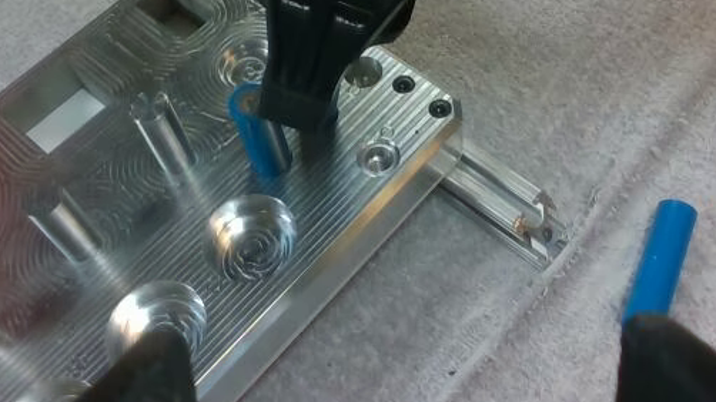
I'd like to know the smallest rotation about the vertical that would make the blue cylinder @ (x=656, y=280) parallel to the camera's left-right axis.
65 degrees

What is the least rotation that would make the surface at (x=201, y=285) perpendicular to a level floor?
89 degrees

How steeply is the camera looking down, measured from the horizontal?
62 degrees

